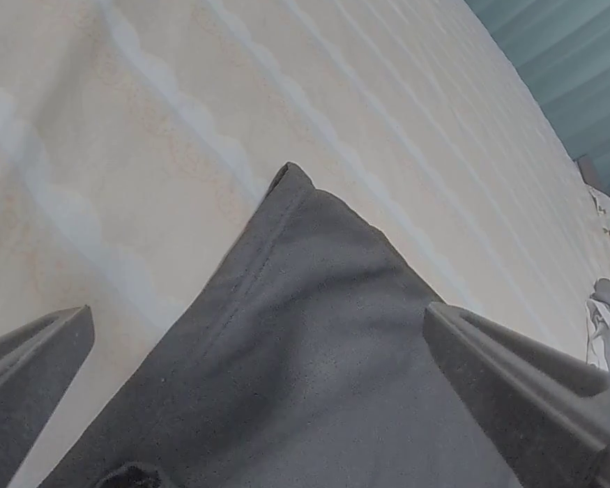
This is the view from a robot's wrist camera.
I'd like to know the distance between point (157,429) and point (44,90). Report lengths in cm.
13.6 centimeters

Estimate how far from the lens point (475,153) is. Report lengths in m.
0.416 meters

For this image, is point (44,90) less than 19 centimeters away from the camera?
Yes

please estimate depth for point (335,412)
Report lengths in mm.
177 millimeters

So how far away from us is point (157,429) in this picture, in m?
0.120 meters

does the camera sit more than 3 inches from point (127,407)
Yes

